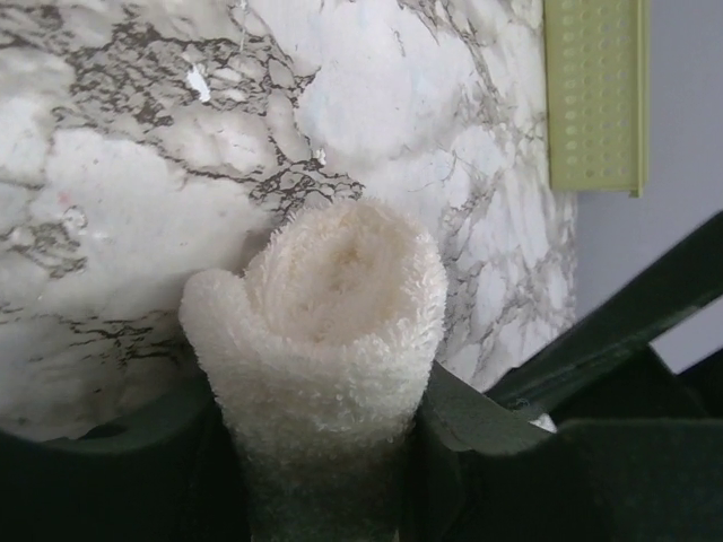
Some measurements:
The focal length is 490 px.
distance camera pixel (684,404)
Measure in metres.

0.168 metres

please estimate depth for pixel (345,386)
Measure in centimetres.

7.9 centimetres

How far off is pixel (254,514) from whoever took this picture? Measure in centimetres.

10.3 centimetres

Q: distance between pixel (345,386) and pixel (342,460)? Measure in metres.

0.018 metres

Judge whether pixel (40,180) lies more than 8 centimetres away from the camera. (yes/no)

Yes

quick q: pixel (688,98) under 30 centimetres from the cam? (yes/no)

No

